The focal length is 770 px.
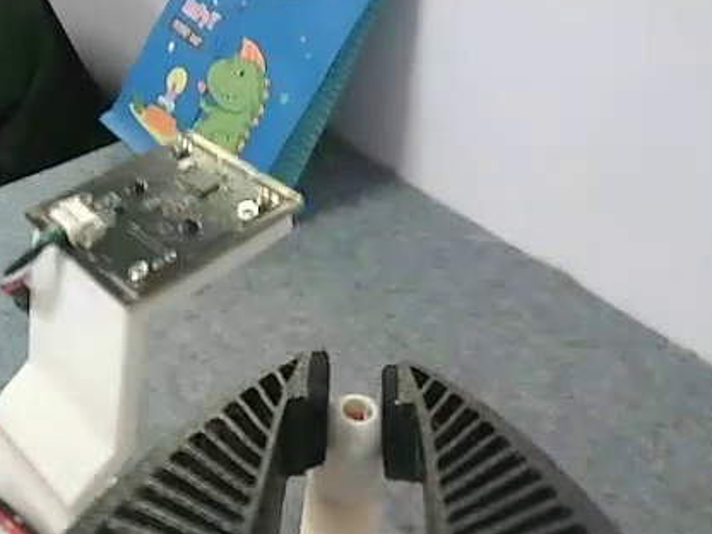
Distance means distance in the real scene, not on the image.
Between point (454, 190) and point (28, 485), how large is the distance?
520 mm

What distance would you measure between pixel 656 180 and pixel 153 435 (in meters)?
0.350

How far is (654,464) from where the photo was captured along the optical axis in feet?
1.486

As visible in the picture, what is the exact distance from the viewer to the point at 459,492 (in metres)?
0.096

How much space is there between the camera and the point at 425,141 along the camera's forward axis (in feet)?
2.082

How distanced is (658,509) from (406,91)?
1.189 ft

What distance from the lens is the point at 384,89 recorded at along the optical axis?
64.3cm

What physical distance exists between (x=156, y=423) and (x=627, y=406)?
290mm

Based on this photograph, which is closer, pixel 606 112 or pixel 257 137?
pixel 606 112

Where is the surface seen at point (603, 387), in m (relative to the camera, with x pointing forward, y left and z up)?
(0.496, -0.161, -0.078)

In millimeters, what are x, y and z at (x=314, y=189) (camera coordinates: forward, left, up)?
(654, 35, 66)

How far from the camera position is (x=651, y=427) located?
1.555ft

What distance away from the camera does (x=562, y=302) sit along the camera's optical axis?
21.85 inches

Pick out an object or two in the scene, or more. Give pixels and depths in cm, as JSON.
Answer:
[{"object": "white pen", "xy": [343, 485], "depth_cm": 12.9}, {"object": "blue gift bag", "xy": [267, 23], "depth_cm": 58.9}]

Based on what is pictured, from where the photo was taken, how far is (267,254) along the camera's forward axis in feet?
1.934

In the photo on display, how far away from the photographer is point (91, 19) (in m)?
0.999

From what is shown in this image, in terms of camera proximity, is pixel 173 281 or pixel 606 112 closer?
pixel 173 281

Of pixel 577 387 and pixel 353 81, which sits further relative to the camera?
pixel 353 81
